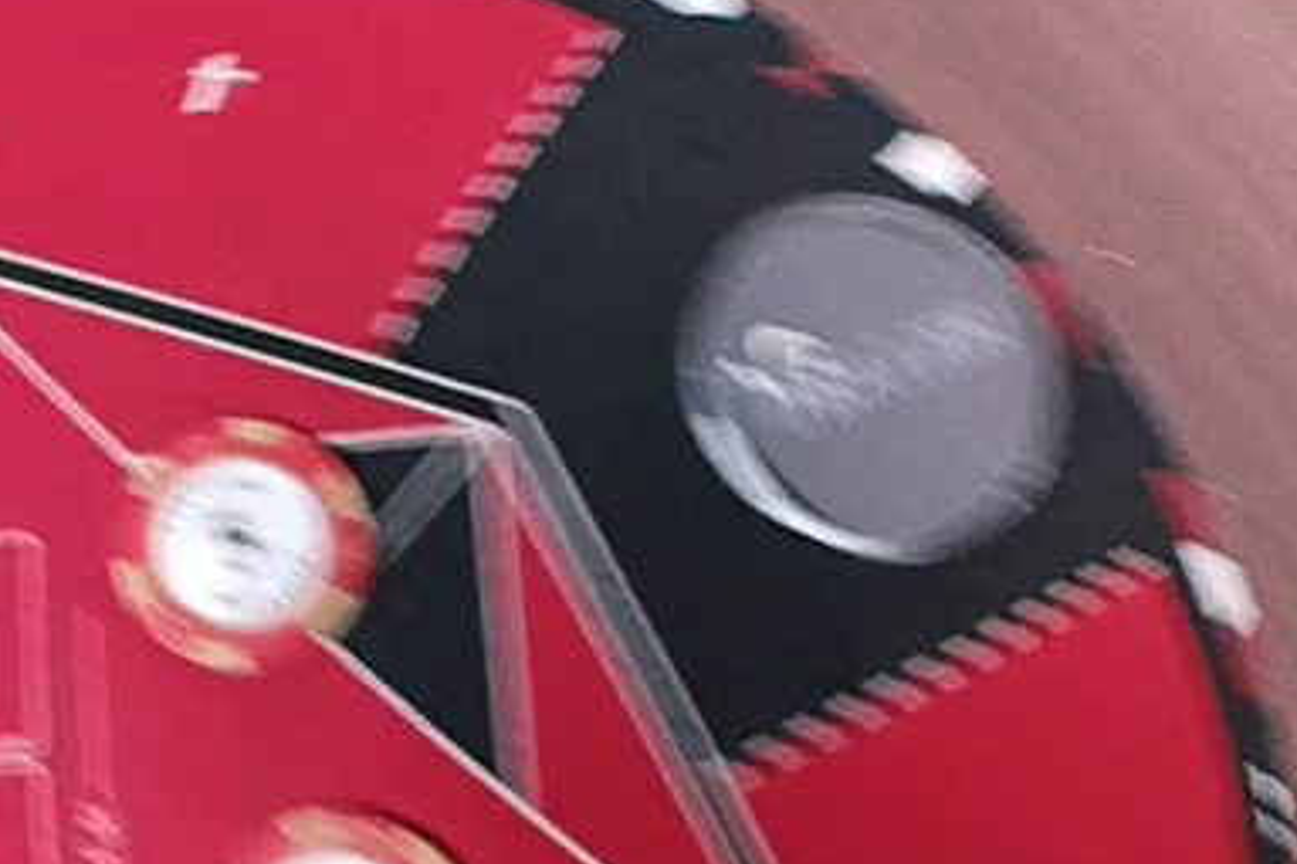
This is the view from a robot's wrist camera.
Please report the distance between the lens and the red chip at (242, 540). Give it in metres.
Estimated at 0.178m.
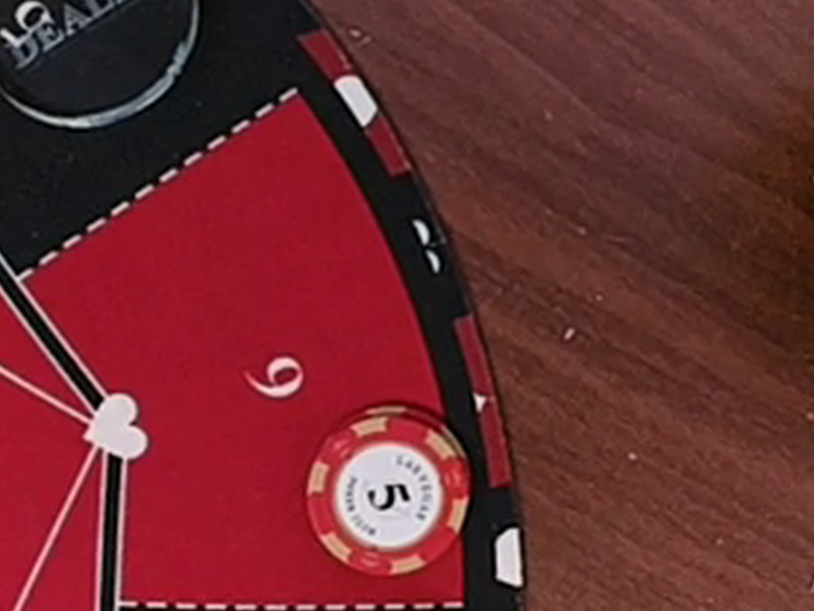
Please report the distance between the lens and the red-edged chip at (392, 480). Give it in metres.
Estimated at 0.243m.
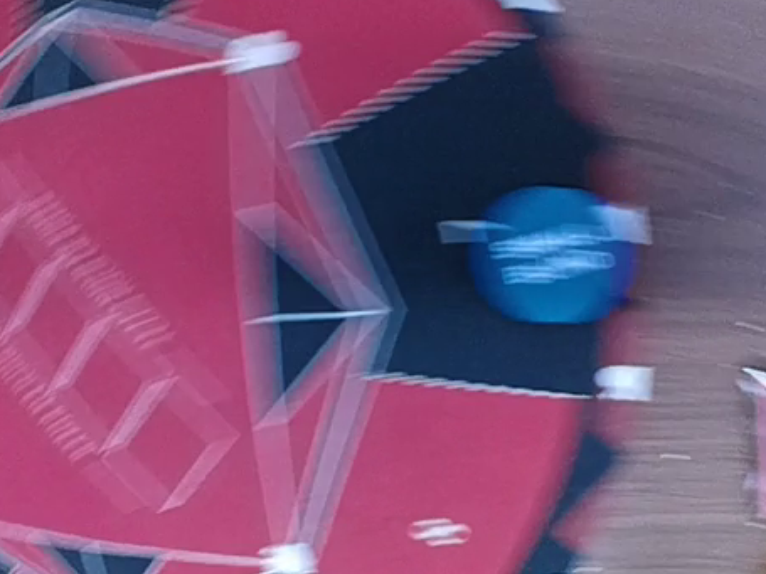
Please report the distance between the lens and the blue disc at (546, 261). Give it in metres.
Estimated at 0.198m.
